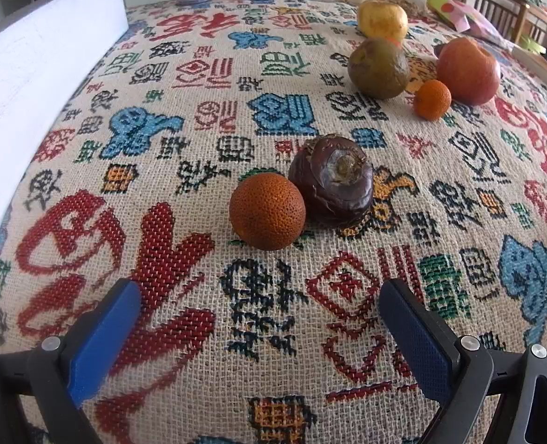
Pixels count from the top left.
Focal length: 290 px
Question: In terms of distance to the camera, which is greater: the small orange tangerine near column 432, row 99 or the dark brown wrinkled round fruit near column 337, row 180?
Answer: small orange tangerine

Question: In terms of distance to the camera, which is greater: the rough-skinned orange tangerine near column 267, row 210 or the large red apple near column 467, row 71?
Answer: large red apple

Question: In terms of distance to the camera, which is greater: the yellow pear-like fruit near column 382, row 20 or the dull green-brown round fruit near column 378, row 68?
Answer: yellow pear-like fruit

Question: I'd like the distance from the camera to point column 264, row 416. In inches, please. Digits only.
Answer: 3.4

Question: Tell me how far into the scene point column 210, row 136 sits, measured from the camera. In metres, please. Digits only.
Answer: 0.168

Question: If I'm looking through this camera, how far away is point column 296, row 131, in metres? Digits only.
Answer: 0.173

